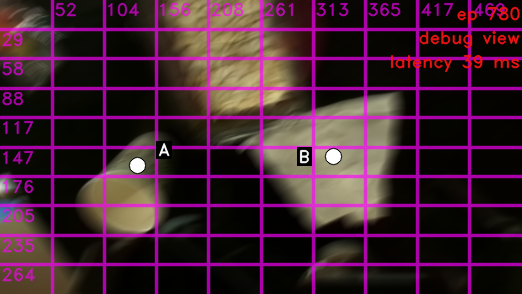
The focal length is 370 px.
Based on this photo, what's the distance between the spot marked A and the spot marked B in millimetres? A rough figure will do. 248 millimeters
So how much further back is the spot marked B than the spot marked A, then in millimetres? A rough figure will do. 74 millimeters
